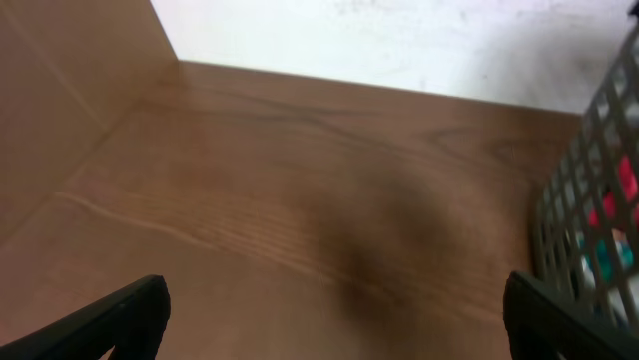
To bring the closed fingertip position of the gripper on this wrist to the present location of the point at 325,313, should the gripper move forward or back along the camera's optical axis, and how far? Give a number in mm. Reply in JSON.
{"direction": "forward", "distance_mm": 259}

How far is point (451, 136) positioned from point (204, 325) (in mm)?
421

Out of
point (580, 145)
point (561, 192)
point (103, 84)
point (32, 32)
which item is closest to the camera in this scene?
point (580, 145)

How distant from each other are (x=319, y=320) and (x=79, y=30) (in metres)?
0.549

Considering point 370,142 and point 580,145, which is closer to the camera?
point 580,145

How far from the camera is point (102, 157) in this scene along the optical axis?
21.01 inches

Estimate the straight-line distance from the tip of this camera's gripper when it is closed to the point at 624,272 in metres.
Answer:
0.220

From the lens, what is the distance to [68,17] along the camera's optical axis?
473 millimetres

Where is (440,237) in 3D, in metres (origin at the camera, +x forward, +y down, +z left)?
(0.394, 0.069, -0.145)

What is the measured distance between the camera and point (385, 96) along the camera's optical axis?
1.831 feet

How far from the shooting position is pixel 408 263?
0.379 meters

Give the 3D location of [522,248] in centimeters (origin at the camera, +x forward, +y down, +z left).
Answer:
(37.7, 7.9, -23.6)

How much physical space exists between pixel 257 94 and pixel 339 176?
24.7 centimetres

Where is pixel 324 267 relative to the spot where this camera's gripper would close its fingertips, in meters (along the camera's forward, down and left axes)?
(0.291, 0.069, -0.005)

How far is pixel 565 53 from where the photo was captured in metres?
0.436

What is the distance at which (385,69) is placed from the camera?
1.792 feet

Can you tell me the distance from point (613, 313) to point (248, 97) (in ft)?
1.818

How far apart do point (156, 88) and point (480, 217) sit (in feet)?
2.029

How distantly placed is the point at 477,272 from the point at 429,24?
34.5 cm

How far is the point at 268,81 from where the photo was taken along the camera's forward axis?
61.5cm

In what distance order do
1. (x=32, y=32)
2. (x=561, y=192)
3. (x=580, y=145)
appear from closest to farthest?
(x=580, y=145) < (x=561, y=192) < (x=32, y=32)

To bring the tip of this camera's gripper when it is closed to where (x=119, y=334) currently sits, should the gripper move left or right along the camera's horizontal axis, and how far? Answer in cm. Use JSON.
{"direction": "left", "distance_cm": 4.5}

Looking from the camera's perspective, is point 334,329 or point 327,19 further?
point 327,19

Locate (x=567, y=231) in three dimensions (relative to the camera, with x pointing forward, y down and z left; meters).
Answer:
(0.286, 0.045, -0.219)

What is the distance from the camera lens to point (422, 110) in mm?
530

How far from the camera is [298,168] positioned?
48.0 cm
